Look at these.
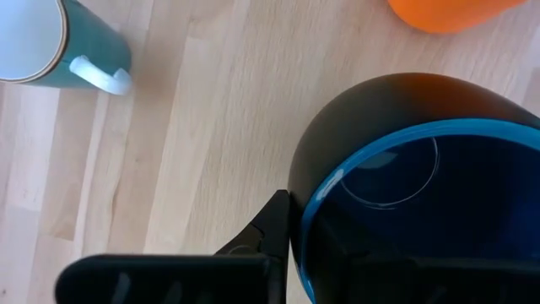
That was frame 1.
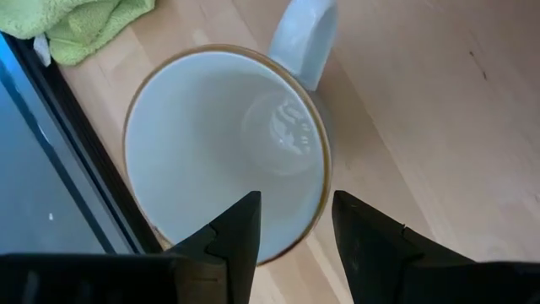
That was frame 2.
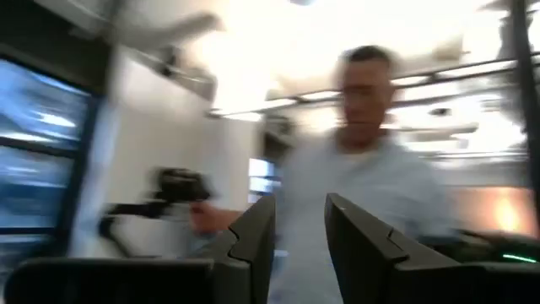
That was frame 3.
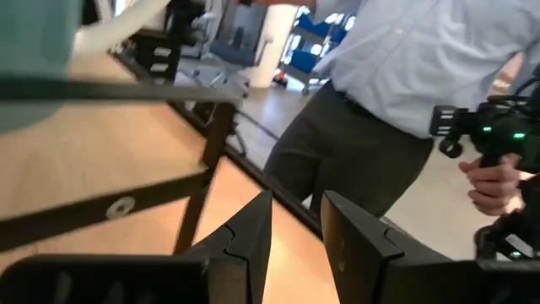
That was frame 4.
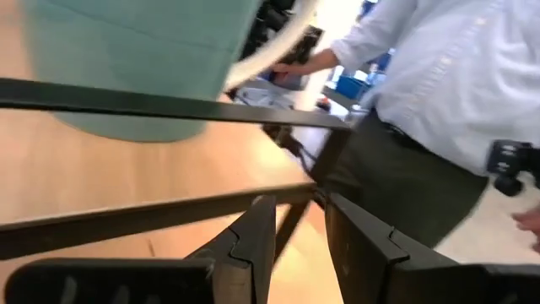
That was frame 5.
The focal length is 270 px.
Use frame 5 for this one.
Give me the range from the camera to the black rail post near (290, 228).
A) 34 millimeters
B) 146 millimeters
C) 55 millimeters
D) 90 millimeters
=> B
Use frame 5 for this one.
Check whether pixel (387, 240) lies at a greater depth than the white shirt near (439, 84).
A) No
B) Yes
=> A
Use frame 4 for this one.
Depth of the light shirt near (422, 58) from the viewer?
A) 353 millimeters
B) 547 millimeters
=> B
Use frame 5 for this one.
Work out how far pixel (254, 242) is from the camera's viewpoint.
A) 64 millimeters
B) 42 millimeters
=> A
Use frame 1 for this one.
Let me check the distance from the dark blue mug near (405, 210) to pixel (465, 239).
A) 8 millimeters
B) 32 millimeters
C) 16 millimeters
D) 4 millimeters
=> B
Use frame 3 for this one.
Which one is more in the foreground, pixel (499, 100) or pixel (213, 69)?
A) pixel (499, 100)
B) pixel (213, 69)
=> A
